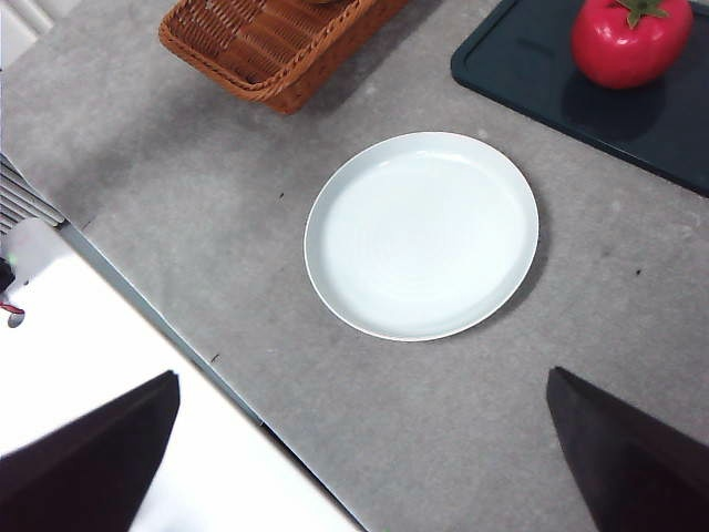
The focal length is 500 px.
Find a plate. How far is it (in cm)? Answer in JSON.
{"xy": [421, 235], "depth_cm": 40.6}
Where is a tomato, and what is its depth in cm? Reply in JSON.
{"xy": [630, 42], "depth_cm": 36.4}
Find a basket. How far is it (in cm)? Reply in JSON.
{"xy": [278, 38], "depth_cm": 54.7}
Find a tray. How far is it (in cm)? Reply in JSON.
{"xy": [532, 67], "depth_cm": 44.7}
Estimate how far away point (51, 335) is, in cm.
46.6
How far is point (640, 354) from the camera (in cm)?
33.3
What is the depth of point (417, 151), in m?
0.436
